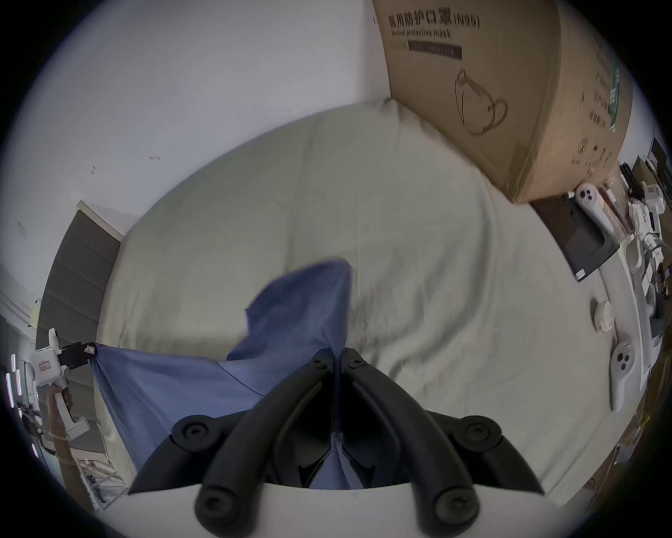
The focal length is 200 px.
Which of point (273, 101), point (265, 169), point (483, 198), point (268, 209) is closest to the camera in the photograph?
point (483, 198)

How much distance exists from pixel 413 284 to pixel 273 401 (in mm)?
201

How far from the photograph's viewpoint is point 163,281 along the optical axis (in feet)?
1.13

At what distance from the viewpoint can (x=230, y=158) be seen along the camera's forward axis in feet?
1.75

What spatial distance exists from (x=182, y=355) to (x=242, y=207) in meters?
0.30

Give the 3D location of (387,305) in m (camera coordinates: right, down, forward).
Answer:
(0.059, 0.041, 0.219)

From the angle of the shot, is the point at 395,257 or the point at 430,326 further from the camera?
the point at 395,257

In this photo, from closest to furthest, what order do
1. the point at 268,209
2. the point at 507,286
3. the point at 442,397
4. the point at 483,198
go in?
the point at 442,397, the point at 507,286, the point at 483,198, the point at 268,209

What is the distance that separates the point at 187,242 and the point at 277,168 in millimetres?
273

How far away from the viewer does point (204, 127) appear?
48.1 centimetres

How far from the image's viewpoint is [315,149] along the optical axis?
40.7cm

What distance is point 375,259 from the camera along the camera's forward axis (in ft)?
0.81

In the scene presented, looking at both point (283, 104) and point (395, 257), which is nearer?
point (395, 257)

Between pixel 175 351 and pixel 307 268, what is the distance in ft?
0.94

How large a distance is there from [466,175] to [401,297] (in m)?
0.26

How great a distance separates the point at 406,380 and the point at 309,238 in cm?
22.6

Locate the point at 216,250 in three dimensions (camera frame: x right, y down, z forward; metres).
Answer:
(-0.224, -0.036, 0.331)

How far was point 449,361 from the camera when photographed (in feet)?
0.58

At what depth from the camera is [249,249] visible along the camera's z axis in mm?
309

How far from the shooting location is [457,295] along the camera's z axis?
204mm

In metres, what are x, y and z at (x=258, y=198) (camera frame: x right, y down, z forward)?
(-0.157, -0.144, 0.367)

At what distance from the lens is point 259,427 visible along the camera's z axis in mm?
46

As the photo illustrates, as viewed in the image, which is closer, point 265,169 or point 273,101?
point 265,169
